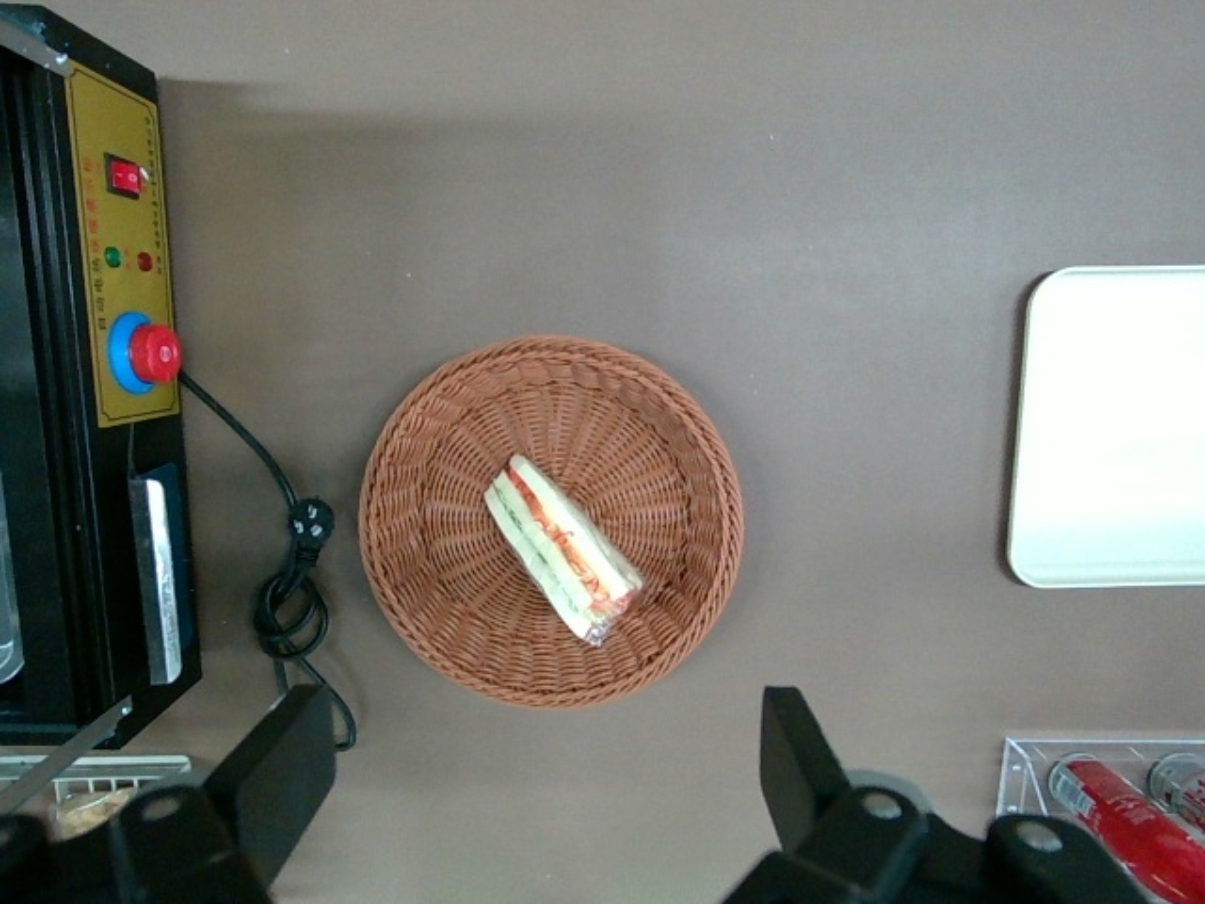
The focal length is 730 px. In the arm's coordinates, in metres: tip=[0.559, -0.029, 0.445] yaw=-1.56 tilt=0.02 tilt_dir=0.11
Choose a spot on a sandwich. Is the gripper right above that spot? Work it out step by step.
Sandwich: at (560, 548)
Spot straight below the gripper: (590, 451)
Offset right in the image ≈ -0.021 m
Offset up in the image ≈ -0.060 m
Image right, in the arm's axes = (cos(yaw), sin(yaw)) = (cos(-1.56), sin(-1.56)) = (0.011, -1.000)
Image up, in the arm's axes = (-sin(yaw), cos(yaw)) = (1.000, 0.011)
Move = offset right * image right + offset up * image up = -0.021 * (0.011, -1.000) + (-0.060) * (1.000, 0.011) = (-0.060, 0.020) m
Target = tip + move = (0.559, -0.029) + (-0.060, 0.020) = (0.499, -0.009) m
Length of the move = sqrt((-0.060)^2 + 0.020^2) = 0.063 m
Lined up (within 0.02 m)? 0.063 >= 0.02, so no
